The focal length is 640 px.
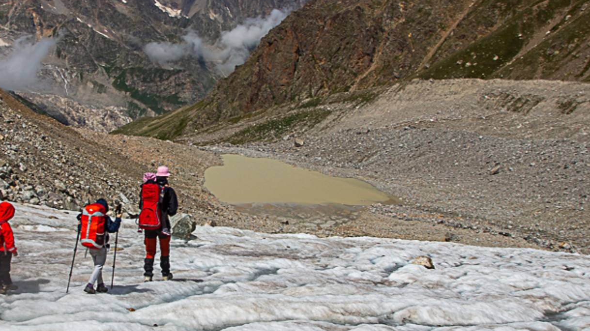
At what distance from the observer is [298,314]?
39.1 feet

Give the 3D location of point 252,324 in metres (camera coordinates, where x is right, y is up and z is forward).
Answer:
(-0.71, -2.60, 10.30)

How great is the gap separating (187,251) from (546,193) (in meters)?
36.7

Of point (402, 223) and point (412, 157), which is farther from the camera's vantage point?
point (412, 157)

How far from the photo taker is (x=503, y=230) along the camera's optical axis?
39.5m

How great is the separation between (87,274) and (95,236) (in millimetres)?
2498

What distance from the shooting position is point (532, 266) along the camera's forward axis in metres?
21.5

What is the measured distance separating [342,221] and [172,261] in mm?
25143

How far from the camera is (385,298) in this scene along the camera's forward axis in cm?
1372

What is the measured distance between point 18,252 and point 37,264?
1284 mm

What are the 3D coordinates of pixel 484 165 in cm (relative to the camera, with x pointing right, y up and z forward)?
(1653, -10, 6030)

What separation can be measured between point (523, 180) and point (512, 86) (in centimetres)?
3163

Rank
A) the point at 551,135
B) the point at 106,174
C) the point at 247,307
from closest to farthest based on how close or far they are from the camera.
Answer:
the point at 247,307 < the point at 106,174 < the point at 551,135

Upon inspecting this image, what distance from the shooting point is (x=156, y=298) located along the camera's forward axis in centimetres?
1183

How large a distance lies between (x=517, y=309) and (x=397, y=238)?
16.3 m

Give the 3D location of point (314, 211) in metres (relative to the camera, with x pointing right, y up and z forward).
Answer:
(1.17, -3.19, 44.00)

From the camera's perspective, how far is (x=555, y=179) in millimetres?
51072

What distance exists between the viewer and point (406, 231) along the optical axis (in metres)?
37.2

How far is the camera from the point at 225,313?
11.1 meters

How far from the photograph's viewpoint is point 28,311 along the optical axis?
31.2ft

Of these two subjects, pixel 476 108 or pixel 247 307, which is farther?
pixel 476 108

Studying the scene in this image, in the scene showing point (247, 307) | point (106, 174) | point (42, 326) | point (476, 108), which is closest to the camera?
point (42, 326)

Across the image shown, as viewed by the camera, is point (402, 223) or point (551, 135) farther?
point (551, 135)
